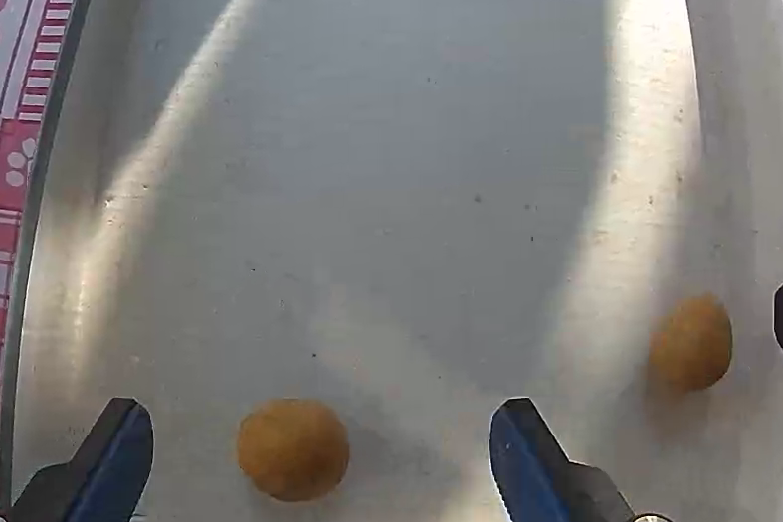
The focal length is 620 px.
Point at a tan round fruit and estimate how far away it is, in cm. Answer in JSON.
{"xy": [290, 440], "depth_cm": 14.1}
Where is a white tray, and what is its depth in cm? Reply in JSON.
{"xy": [394, 163], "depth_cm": 16.8}
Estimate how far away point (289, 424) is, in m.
0.144
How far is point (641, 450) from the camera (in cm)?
15.2
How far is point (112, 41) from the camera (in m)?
0.169
